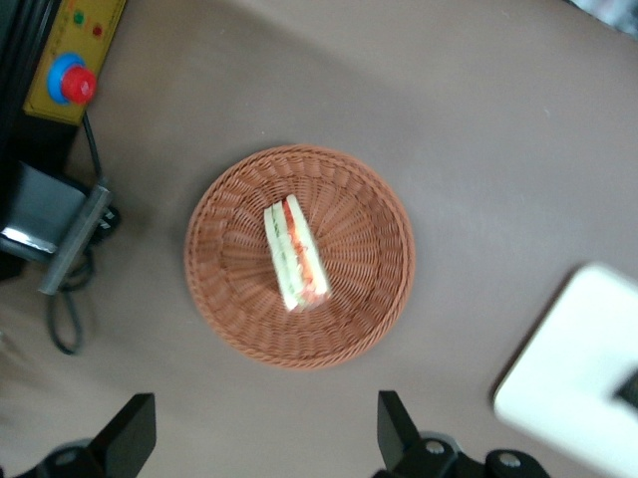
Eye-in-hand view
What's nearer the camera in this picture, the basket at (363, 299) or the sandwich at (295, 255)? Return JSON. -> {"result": "sandwich"}
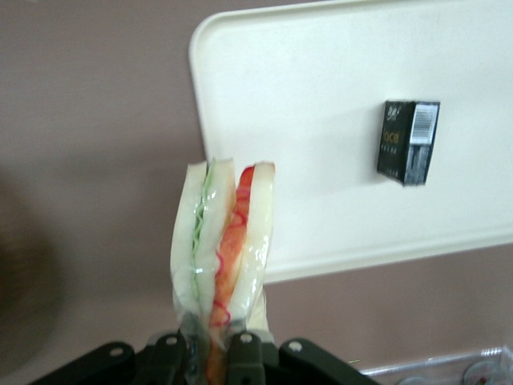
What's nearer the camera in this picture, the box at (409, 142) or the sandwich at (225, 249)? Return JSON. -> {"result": "sandwich"}
